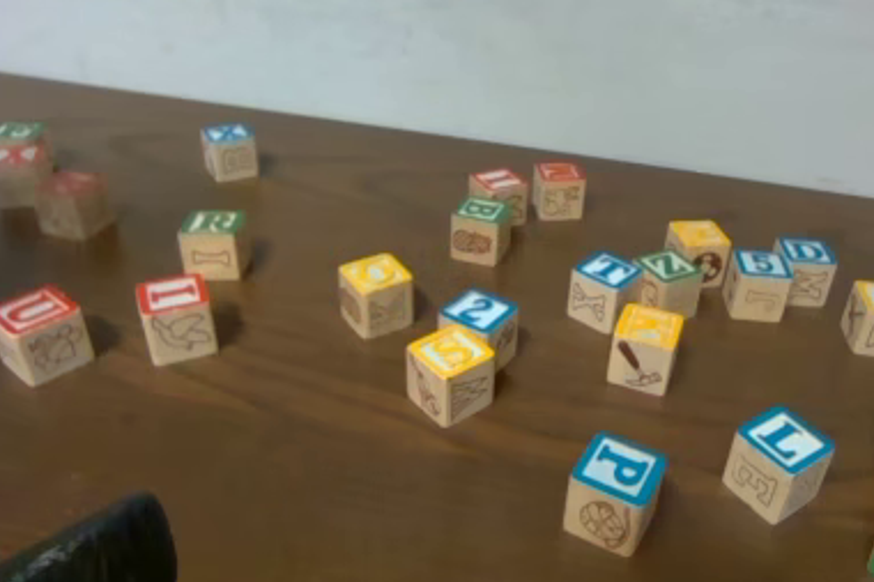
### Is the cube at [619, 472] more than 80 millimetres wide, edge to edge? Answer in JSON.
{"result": false}

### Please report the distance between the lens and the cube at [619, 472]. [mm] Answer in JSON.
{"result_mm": 287}

